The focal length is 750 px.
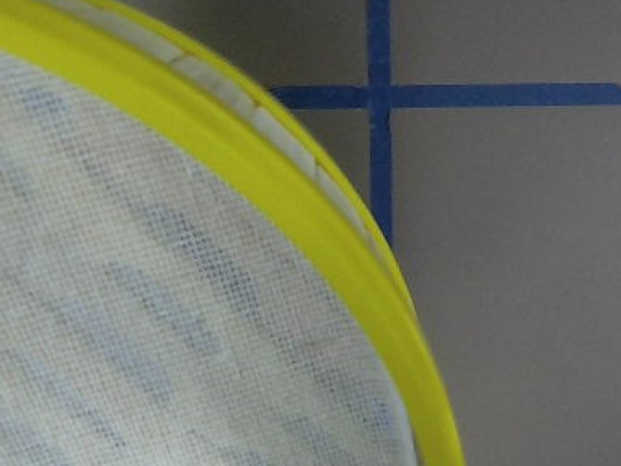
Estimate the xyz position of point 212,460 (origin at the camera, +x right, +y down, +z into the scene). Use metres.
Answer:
(-0.022, 0.052, 0.173)

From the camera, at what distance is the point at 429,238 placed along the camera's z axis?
0.35 m

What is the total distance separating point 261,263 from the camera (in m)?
0.15

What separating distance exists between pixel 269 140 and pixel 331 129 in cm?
21.6

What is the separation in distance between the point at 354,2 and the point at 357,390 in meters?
0.21

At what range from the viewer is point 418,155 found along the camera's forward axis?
0.34m

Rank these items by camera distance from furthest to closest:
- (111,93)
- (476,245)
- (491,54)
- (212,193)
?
1. (476,245)
2. (491,54)
3. (212,193)
4. (111,93)

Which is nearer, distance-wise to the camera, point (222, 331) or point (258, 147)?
point (258, 147)

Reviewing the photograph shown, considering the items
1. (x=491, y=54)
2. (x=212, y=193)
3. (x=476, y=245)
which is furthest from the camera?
(x=476, y=245)

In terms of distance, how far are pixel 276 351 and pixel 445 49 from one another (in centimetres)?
20.5

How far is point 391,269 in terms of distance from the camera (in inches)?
5.76

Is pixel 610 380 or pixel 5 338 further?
pixel 610 380

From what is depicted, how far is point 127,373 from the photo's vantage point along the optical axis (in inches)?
6.61

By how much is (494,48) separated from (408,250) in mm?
98

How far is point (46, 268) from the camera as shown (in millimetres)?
162

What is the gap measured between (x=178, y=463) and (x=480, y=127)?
0.706ft

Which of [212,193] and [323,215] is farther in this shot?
[212,193]

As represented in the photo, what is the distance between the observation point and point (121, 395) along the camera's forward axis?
0.556 ft

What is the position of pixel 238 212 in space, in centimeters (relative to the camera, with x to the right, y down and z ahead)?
(-1.4, -0.4, 15.1)

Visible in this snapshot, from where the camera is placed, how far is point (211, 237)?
0.15m

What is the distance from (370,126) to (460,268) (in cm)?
7.9

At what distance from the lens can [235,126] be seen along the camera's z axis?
0.12 meters

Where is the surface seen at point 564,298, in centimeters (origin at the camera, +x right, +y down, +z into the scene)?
(12.2, 3.2, 35.1)
